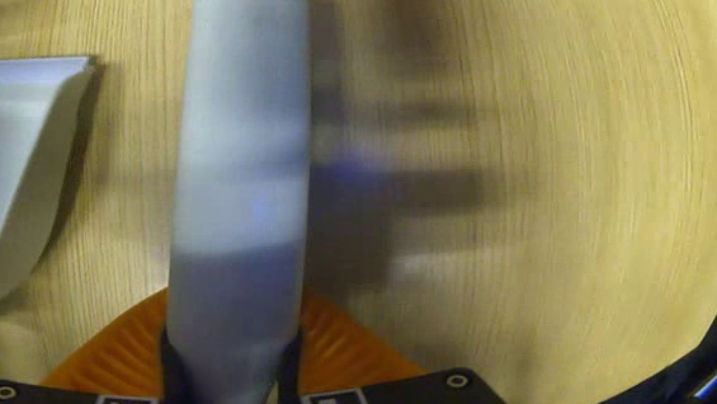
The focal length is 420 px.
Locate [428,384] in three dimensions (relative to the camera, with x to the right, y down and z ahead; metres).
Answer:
(0.019, 0.045, 0.085)

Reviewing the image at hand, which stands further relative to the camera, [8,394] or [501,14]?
[501,14]

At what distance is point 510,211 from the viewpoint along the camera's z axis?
16.9 centimetres

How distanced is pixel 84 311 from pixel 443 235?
0.16 m

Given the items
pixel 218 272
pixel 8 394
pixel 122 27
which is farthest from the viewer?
pixel 122 27

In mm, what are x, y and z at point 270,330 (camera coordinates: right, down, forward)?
(-20, 37, 101)

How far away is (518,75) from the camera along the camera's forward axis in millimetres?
163

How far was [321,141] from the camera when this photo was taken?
15.6 cm

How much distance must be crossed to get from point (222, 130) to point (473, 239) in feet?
0.38

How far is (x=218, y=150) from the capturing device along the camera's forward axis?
9.2cm

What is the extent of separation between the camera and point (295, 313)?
4.21 inches

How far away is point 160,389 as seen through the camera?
0.08 meters

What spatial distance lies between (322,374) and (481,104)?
0.411 feet

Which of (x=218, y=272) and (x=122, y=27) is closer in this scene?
(x=218, y=272)

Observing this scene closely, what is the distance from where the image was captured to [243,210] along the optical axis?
94 mm

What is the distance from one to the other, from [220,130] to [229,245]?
0.102 feet

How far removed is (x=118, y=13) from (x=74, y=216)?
0.349ft

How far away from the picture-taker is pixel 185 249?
0.10 m

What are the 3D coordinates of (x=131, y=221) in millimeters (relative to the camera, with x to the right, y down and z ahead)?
(-92, 11, 154)

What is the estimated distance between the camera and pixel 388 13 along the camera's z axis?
0.15 metres

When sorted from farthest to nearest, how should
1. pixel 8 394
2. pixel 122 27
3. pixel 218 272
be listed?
pixel 122 27 → pixel 218 272 → pixel 8 394

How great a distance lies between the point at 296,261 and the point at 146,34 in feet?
0.41

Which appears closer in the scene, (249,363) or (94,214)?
(249,363)
